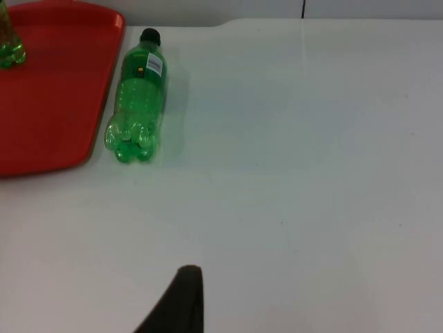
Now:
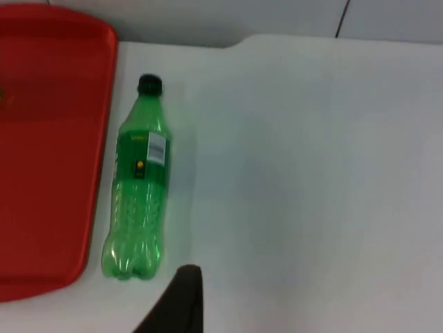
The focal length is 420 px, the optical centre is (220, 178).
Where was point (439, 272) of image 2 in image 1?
[407, 148]
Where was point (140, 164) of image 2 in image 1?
[140, 69]
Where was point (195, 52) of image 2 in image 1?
[188, 30]
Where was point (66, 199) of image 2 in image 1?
[75, 116]
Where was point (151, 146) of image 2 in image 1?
[150, 61]
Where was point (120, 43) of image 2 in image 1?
[127, 27]
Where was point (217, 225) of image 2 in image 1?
[207, 128]
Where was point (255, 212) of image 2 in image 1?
[240, 119]
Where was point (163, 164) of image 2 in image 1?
[159, 75]
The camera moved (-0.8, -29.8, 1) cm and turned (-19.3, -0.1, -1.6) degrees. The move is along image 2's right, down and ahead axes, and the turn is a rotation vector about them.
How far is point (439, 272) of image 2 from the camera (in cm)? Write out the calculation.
Match in image 1: (407, 148)
Lens distortion: small
Corrected for the turn = (407, 148) rotated by (19.3, 0.1, 1.6) degrees = (427, 2)
Shift in y = 2 - 272 = -270 px
Pixels from centre = 2 - 178 = -176 px
Depth = (focal length · move down - pixels from centre · move ahead) / shift = (420 · (-29.8) - (-176) · 1) / (-270) = (-12516 - (-176)) / (-270) = -12340 / (-270) = 45.7 cm
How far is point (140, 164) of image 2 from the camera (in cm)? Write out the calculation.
Match in image 1: (140, 69)
Lens distortion: small
Corrected for the turn = (140, 69) rotated by (19.3, 0.1, 1.6) degrees = (133, -106)
Shift in y = -106 - 164 = -270 px
Pixels from centre = -106 - 178 = -284 px
Depth = (focal length · move down - pixels from centre · move ahead) / shift = (420 · (-29.8) - (-284) · 1) / (-270) = (-12516 - (-284)) / (-270) = -12232 / (-270) = 45.3 cm
